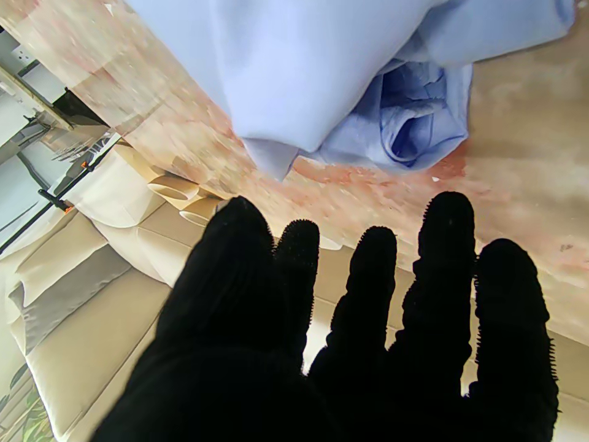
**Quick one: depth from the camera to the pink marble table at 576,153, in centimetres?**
13.4 centimetres.

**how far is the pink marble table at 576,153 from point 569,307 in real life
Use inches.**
5.6 inches.

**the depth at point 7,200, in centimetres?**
203.2 centimetres.

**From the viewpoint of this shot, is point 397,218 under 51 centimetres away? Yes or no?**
Yes.

